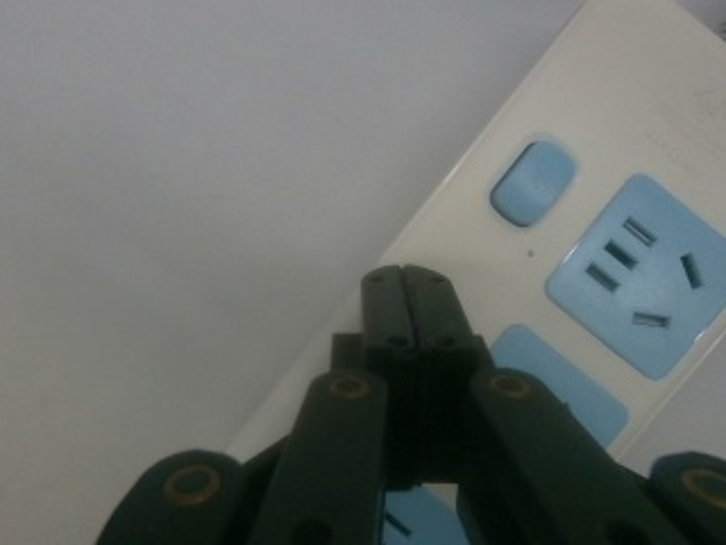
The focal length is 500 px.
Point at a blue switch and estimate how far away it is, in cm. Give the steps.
Position in the image: (534, 180)
Edges: (506, 216), (561, 147)
Apparent size = √((561 - 506)² + (216 - 147)²) = 88 px
Physical size ≈ 1.9 cm
Distance from the camera = focal length · physical size / apparent size = 500 · 1.9 / 88 = 10.8 cm
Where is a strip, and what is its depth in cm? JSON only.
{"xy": [672, 126], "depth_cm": 10.8}
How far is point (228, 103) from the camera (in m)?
0.139
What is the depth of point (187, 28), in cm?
13.9
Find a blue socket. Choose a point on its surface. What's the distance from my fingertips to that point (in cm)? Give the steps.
Where the fingertips would meet: at (396, 301), depth ≈ 11.2 cm
Blue socket: at (647, 273), depth ≈ 10.9 cm
Forward = object depth - fingertip depth = 10.9 - 11.2 = -0.3 cm
Right of the fingertips ≈ 5.5 cm
Down from the fingertips ≈ -0.6 cm
Distance = √(forward² + right² + down²) = √((-0.3)² + 5.5² + (-0.6)²) = 5.5 cm
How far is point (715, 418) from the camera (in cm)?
14.0
